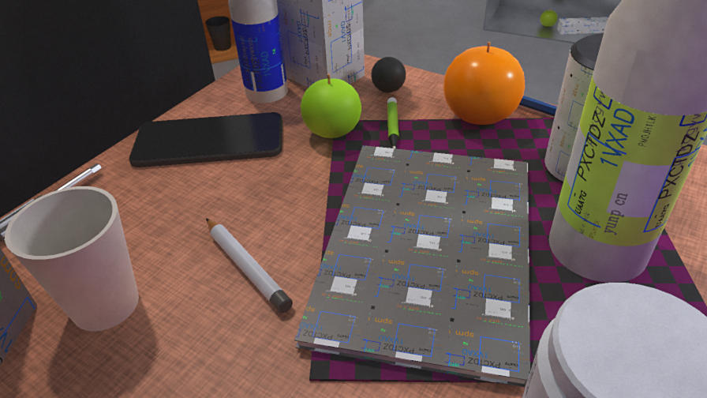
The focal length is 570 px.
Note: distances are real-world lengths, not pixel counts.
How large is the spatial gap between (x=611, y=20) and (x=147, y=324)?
1.235 feet

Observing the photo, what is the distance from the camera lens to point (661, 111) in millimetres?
334

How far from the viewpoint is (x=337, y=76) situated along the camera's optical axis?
64.9 cm

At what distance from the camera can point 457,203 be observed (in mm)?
492

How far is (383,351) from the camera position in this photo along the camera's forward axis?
1.257 ft

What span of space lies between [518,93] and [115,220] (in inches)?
15.20

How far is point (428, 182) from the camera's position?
0.514 m

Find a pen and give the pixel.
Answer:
(392, 122)

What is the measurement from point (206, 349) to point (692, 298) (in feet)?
1.170

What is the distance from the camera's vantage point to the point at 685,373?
8.91 inches

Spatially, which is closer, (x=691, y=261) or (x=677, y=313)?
(x=677, y=313)

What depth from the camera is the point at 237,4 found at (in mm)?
579

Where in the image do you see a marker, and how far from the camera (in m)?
[250,268], 0.443 m

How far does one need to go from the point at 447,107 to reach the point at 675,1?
33.0cm

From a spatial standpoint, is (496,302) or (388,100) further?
(388,100)

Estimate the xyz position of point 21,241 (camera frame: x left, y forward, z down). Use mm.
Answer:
(224, 383, 28)

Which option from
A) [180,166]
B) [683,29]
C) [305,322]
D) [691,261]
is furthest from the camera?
[180,166]

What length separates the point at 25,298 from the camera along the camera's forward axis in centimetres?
42.4

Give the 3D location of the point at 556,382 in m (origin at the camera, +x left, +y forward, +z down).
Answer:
(-0.087, 0.243, 0.078)

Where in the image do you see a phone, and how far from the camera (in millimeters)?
[207, 140], 584 millimeters

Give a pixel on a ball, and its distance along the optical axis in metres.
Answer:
(388, 74), 0.628 metres
